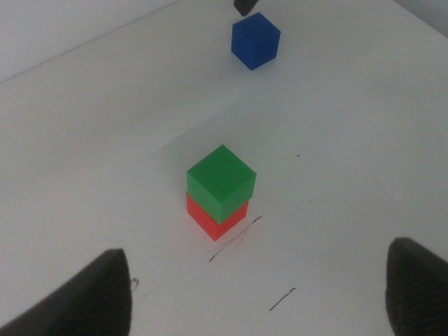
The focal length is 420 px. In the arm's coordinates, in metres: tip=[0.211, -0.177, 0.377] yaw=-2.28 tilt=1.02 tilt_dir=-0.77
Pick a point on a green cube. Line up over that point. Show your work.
Green cube: pixel (220, 180)
Going straight down, the gripper lands: below the image
Offset right in the image ≈ -0.012 m
Offset up in the image ≈ 0.191 m
Image right, in the arm's axes = (cos(yaw), sin(yaw)) = (cos(-2.28), sin(-2.28)) = (-0.651, -0.759)
Image up, in the arm's axes = (-sin(yaw), cos(yaw)) = (0.759, -0.651)
Move = offset right × image right + offset up × image up = -0.012 × (-0.651, -0.759) + 0.191 × (0.759, -0.651) = (0.153, -0.115) m
Goal = tip + move = (0.211, -0.177) + (0.153, -0.115) = (0.364, -0.292) m
Length of the move = √(0.153² + (-0.115)²) = 0.191 m
Already lined up (within 0.02 m)? 0.191 ≥ 0.02, so no
